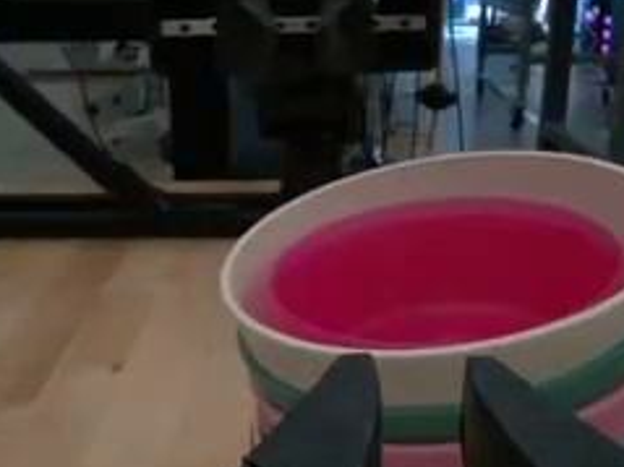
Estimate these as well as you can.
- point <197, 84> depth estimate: 1137 mm
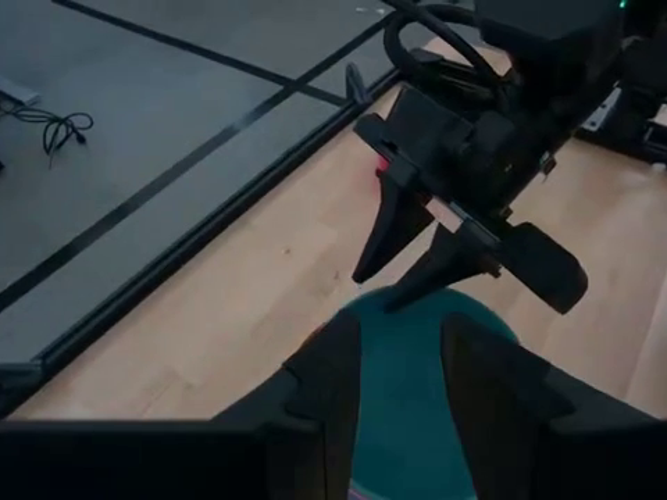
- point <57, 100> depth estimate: 2178 mm
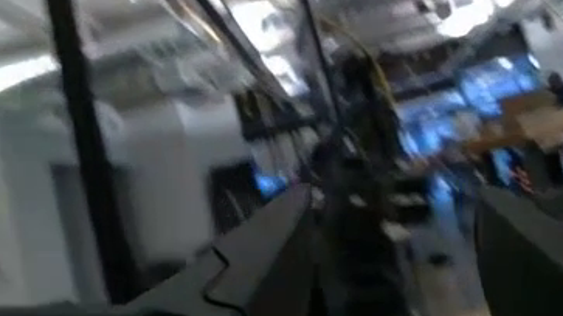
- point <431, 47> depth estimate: 5524 mm
